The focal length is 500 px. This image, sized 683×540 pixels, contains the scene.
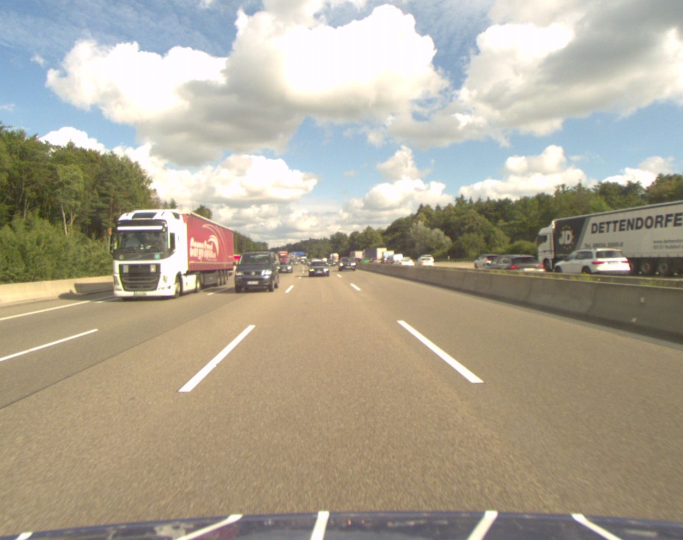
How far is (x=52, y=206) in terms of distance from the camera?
242ft

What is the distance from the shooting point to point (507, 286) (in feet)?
55.8

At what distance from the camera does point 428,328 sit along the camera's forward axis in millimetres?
11271

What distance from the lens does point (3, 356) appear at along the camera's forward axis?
924 cm

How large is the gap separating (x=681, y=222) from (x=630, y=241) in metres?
3.92

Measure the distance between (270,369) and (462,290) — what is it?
15.4 meters

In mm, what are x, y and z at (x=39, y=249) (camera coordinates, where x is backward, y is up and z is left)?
(-50597, 2098, 31721)

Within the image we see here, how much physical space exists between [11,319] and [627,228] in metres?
31.4

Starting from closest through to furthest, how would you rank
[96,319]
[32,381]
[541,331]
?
[32,381], [541,331], [96,319]

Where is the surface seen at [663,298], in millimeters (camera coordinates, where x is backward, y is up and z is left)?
(-9323, -510, -5866)

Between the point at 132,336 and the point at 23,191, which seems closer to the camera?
the point at 132,336

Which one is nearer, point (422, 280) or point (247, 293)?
point (247, 293)

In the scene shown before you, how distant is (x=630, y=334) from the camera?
9.88 meters

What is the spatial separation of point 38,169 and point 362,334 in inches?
2598

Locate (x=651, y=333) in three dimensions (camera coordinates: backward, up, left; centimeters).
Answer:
(-935, -116, -566)

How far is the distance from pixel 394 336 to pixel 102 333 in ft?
23.5

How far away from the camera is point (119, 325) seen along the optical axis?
13434mm

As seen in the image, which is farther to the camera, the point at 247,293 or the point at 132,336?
the point at 247,293

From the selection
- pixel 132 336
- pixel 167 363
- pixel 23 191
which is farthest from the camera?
pixel 23 191

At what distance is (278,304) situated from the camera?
711 inches

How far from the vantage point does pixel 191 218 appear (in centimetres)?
2363

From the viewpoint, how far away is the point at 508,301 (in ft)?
53.8

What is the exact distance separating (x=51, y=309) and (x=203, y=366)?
45.1 feet
